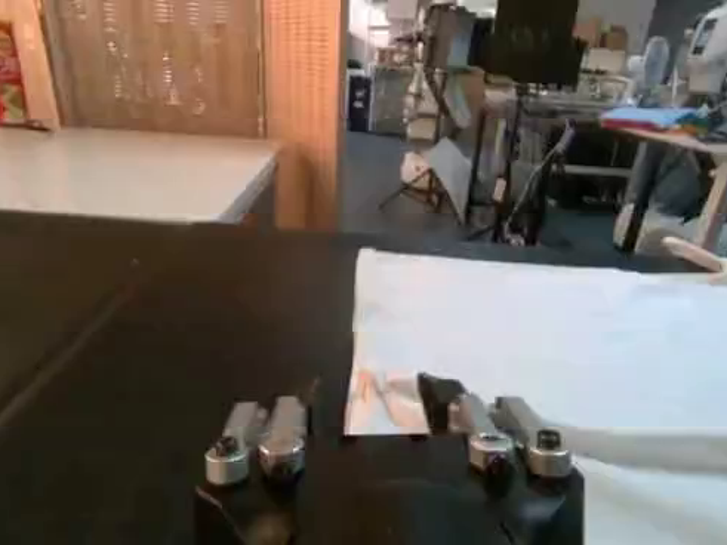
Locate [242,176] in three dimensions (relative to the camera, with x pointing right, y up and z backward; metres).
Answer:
(-0.197, 0.155, -0.788)

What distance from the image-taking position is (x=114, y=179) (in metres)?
0.728

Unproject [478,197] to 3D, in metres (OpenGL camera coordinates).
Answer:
(0.844, 0.547, -3.614)

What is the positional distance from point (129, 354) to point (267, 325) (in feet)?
0.324

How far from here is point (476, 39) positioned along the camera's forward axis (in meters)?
2.968

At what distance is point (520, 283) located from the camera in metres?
0.460

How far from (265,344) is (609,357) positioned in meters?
0.241

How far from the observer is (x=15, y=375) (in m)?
0.302

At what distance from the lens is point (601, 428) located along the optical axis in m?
0.269

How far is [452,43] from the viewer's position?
9.746 feet

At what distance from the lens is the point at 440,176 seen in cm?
341.5

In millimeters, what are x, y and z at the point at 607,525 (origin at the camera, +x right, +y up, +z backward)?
(108, -112, -219)

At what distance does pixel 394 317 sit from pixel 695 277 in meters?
0.324

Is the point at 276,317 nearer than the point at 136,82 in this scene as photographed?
Yes

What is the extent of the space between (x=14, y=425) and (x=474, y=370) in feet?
0.897

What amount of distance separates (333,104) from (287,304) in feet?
2.047

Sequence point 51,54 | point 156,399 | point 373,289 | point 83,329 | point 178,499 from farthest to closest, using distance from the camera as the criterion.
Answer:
point 51,54, point 373,289, point 83,329, point 156,399, point 178,499

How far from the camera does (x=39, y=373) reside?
30.5 centimetres

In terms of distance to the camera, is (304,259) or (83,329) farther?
(304,259)

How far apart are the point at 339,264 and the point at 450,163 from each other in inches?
123.45

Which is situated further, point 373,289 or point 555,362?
point 373,289

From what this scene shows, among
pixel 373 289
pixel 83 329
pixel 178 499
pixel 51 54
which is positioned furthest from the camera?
pixel 51 54

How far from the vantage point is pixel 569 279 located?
476 mm
